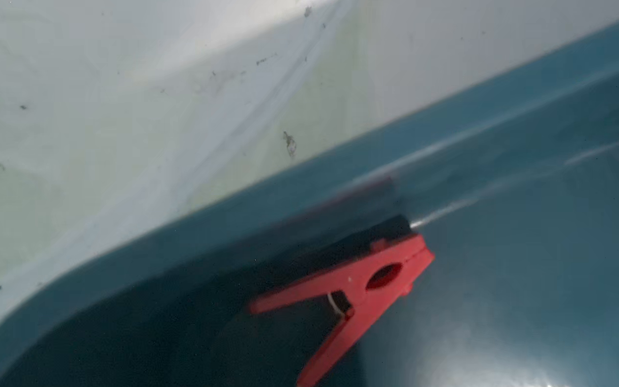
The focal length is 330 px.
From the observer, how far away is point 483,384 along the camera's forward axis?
0.096 meters

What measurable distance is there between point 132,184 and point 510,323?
5.07 inches

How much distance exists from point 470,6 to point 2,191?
16.8 cm

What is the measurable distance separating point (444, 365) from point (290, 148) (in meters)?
0.080

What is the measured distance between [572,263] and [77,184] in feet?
0.530

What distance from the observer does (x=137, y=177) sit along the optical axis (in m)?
0.116

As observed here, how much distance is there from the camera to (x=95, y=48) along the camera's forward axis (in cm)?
11.9

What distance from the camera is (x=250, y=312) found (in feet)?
0.339

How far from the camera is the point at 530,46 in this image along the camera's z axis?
0.104 m

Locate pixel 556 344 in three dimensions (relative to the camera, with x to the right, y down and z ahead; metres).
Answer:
(0.075, 0.043, 0.094)

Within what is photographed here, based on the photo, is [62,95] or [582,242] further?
[62,95]

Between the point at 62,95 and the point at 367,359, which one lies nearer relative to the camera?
the point at 367,359

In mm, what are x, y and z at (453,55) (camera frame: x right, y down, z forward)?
(46, -41, 106)

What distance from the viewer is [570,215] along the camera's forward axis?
0.312 ft

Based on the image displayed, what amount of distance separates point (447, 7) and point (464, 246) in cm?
7.2

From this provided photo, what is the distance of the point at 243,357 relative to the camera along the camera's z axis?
0.338ft

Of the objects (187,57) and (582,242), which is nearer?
(582,242)

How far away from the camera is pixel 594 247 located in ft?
0.310

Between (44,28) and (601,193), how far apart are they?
18.7 cm

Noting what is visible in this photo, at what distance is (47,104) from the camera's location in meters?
0.120

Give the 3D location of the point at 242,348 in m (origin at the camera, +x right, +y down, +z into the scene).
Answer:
(-0.021, 0.046, 0.103)
